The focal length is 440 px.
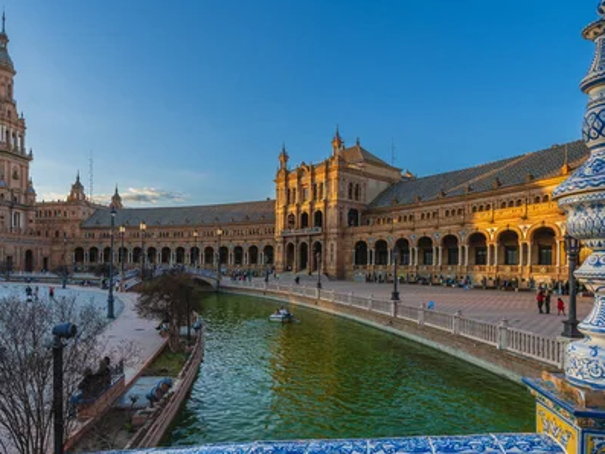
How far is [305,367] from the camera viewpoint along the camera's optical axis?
16.9 m

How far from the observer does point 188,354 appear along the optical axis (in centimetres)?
1753

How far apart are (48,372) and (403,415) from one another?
869 cm

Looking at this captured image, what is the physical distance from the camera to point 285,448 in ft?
7.83

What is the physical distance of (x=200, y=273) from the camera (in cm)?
5341

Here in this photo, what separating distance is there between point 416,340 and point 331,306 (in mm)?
11450

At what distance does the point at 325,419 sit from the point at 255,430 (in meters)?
1.88

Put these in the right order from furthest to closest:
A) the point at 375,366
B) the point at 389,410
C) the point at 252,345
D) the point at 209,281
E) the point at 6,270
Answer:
the point at 6,270 > the point at 209,281 > the point at 252,345 > the point at 375,366 > the point at 389,410

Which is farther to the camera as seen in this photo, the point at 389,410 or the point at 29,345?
the point at 389,410

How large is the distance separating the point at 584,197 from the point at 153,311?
2008cm

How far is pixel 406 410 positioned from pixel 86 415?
26.6 ft

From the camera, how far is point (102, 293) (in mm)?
42191

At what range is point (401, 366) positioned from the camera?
1671cm

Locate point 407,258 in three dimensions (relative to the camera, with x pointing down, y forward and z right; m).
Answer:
(4.04, 56.85, 13.67)

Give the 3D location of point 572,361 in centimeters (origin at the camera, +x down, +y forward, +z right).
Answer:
(69, 223, 138)

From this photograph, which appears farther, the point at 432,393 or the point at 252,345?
the point at 252,345

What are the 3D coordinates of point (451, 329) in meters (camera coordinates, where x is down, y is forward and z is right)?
(4.17, 17.85, 6.08)

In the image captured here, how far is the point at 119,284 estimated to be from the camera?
47.4 m

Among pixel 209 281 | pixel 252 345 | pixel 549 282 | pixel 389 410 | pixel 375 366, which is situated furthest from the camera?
pixel 209 281

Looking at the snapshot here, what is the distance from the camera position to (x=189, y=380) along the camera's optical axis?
14.5 metres

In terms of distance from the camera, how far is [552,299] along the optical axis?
28.6m

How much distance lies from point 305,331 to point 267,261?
52.9 m

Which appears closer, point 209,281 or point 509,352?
point 509,352
